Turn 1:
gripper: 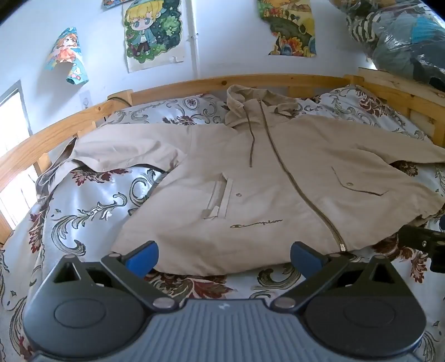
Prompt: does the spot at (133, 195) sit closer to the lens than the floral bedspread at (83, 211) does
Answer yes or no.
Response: no

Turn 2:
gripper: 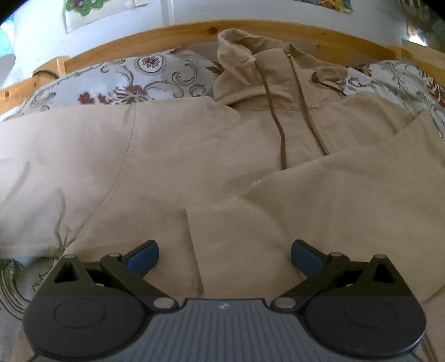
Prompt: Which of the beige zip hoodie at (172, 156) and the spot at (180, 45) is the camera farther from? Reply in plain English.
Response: In terms of distance to the camera, between the beige zip hoodie at (172, 156) and the spot at (180, 45) the larger belongs to the spot at (180, 45).

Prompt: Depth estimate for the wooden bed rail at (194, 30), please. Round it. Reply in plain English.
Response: The wooden bed rail at (194, 30) lies at roughly 37 cm from the camera.

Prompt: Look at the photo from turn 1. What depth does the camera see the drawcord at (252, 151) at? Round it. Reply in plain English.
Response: The scene depth at the drawcord at (252, 151) is 54 cm.

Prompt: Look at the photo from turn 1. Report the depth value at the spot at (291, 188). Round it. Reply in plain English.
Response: The depth of the spot at (291, 188) is 40 cm.

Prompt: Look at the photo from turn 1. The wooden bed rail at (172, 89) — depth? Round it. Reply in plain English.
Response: From where the picture was taken, the wooden bed rail at (172, 89) is about 74 cm away.

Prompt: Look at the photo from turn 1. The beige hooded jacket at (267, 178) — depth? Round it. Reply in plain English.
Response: Measured from the camera, the beige hooded jacket at (267, 178) is 43 cm away.

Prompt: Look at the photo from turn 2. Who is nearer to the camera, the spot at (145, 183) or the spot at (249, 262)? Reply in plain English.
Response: Comparing the spot at (145, 183) and the spot at (249, 262), the smaller distance from the camera belongs to the spot at (249, 262).

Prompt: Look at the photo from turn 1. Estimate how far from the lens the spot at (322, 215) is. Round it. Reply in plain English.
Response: The distance from the camera to the spot at (322, 215) is 30 cm.

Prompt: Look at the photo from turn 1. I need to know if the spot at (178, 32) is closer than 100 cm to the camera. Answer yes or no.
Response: yes

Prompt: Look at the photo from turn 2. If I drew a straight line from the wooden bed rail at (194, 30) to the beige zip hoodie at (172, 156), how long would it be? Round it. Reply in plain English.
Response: The distance from the wooden bed rail at (194, 30) to the beige zip hoodie at (172, 156) is 37 cm.

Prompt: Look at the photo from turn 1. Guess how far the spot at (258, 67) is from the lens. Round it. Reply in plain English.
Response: The distance from the camera to the spot at (258, 67) comes out to 77 cm.

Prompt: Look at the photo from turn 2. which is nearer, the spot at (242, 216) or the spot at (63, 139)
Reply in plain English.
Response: Of the spot at (63, 139) and the spot at (242, 216), the one nearer the lens is the spot at (242, 216).

